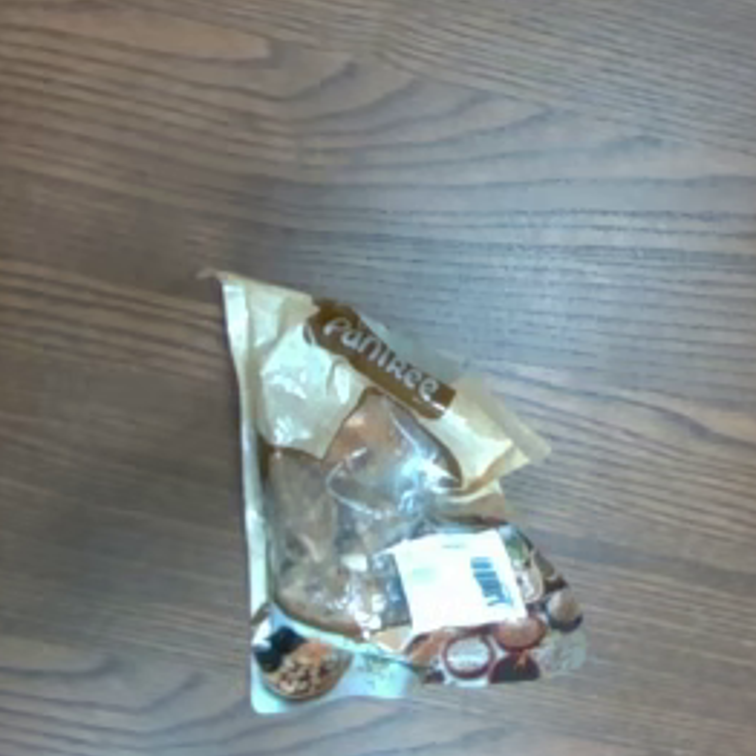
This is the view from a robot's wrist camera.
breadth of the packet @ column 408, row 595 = 12.3 cm
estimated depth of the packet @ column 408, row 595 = 42.2 cm
